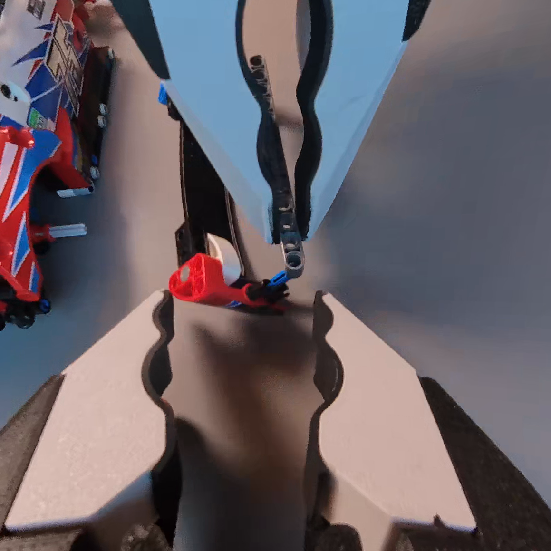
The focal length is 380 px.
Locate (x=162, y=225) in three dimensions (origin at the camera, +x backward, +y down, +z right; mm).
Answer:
(-180, -21, -54)

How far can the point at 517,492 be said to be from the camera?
6.6 cm

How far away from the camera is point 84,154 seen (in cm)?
18.4

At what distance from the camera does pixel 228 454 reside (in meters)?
0.133

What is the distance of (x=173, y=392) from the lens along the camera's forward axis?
0.473 feet

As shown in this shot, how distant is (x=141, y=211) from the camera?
184 mm

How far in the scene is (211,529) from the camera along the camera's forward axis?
12.2cm

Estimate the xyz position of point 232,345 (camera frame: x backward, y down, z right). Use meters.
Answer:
(-0.152, 0.030, -0.019)

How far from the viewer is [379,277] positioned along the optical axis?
0.162m

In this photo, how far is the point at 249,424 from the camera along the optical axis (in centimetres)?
13.7

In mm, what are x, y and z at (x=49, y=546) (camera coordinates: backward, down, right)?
(-50, 42, -35)

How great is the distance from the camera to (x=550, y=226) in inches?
6.63
